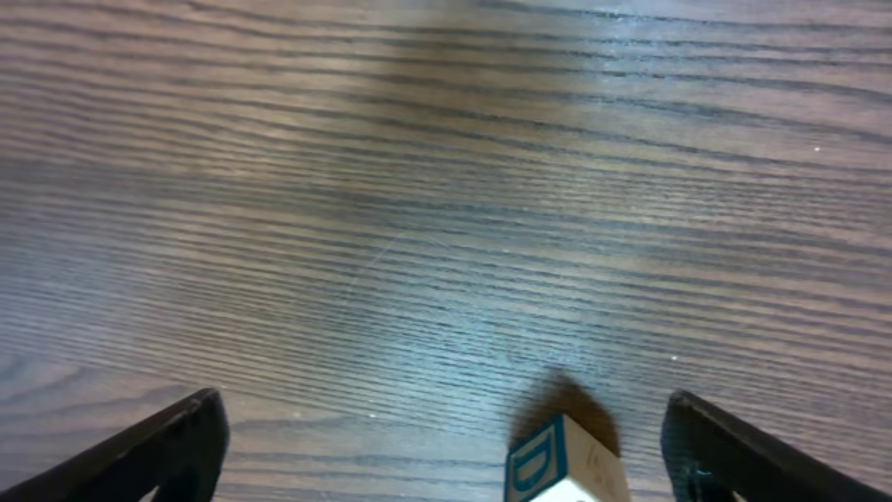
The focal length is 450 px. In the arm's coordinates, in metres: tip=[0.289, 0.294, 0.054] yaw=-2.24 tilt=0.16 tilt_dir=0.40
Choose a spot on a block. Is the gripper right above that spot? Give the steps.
Block: pixel (562, 467)
Going straight down, the gripper lands at: (468, 291)
Gap right in the picture ~ 0.034 m
Gap up in the picture ~ -0.046 m
Picture right, in the arm's axes = (cos(yaw), sin(yaw)) = (cos(-2.24), sin(-2.24)) = (-0.620, -0.784)
Picture up, in the arm's axes = (-sin(yaw), cos(yaw)) = (0.784, -0.620)
Move = gap right * picture right + gap up * picture up = 0.034 * (-0.620, -0.784) + (-0.046) * (0.784, -0.620) = (-0.057, 0.002) m
Goal = tip + move = (0.289, 0.294) + (-0.057, 0.002) = (0.232, 0.296) m
Length of the move = sqrt((-0.057)**2 + 0.002**2) = 0.057 m
Lined up (within 0.02 m)? 0.057 >= 0.02, so no
